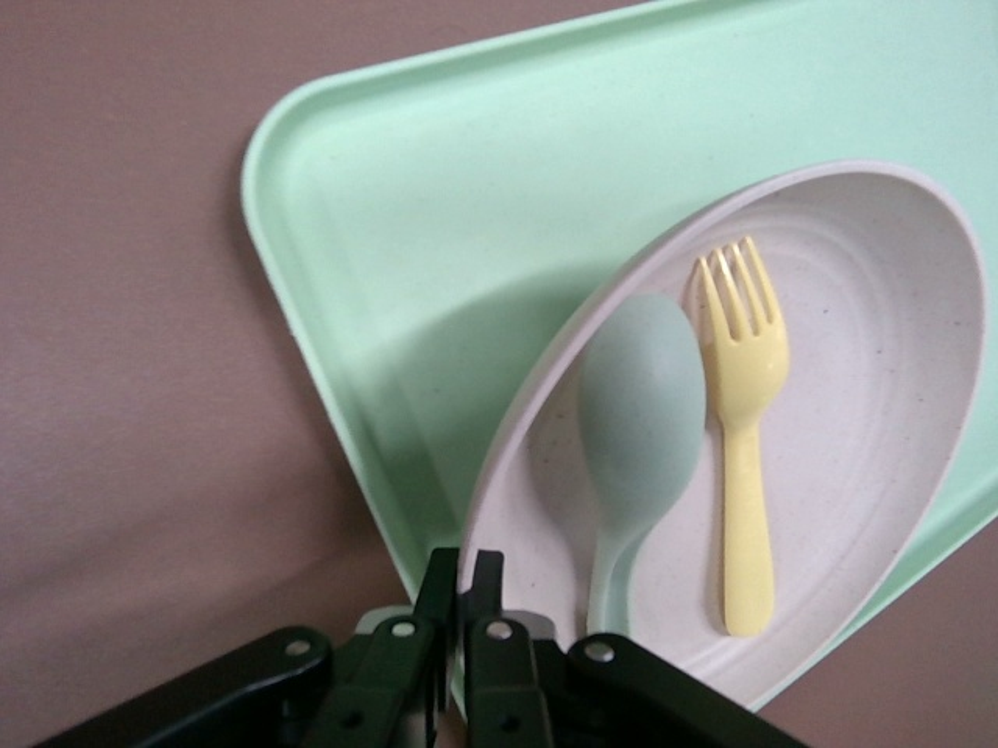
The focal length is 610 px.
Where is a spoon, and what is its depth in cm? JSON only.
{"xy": [643, 393], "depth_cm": 14.9}
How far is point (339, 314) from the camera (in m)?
0.176
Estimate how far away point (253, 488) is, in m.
0.173
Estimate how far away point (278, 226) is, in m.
0.166
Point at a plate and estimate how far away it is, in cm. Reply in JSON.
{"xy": [867, 248], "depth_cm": 17.0}
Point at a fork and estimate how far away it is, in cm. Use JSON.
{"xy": [743, 346], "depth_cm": 17.0}
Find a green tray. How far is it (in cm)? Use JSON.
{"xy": [442, 201], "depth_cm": 18.6}
